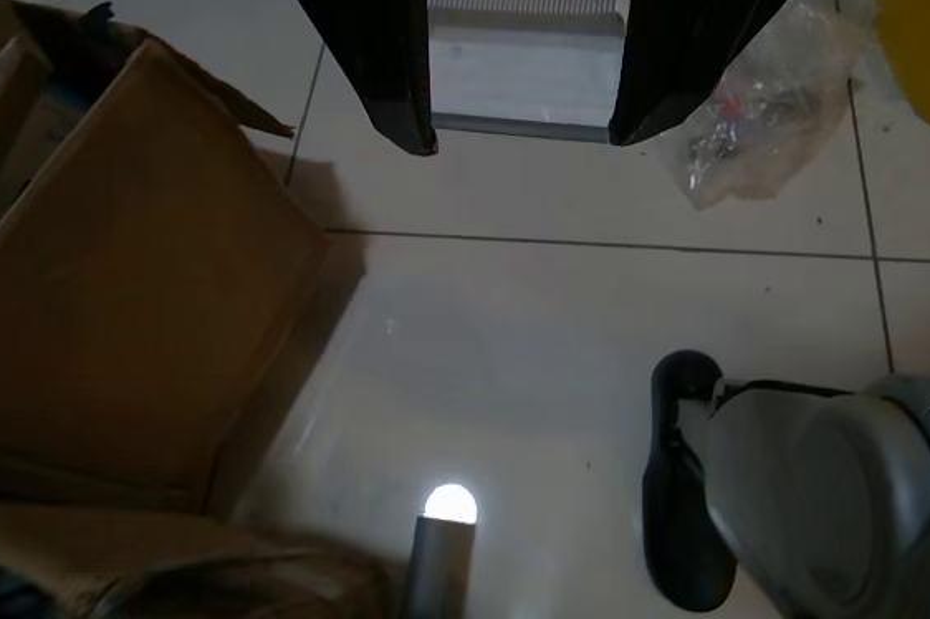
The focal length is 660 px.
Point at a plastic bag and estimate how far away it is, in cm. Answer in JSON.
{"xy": [776, 106], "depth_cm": 58.9}
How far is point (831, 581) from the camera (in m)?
0.222
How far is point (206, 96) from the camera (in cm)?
38.8
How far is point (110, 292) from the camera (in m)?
0.368
